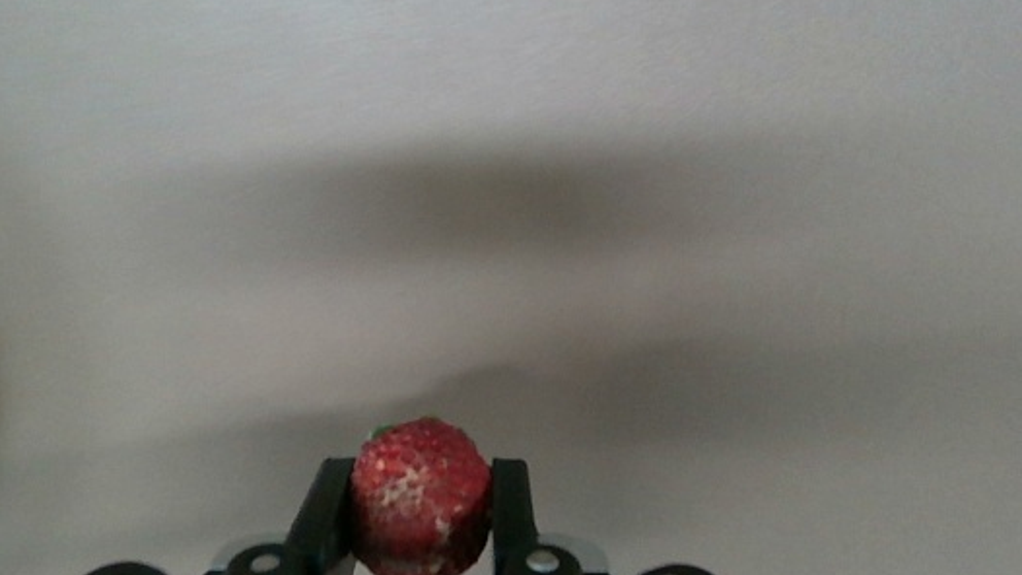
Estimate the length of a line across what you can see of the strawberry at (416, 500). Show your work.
Actual size ≈ 2.6 cm
Edge pixels: (352, 500), (490, 500)
Size in the image = 490 - 352 = 138 px
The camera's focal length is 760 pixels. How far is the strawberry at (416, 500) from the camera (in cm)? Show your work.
Distance = focal length × actual size / size in the image = 760 × 2.6 / 138 = 14.3 cm
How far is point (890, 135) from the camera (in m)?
0.186
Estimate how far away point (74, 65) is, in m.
0.182
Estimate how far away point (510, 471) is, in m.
0.154
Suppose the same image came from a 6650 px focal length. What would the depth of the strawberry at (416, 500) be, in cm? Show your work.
Distance = focal length × actual size / size in the image = 6650 × 2.6 / 138 = 125.3 cm
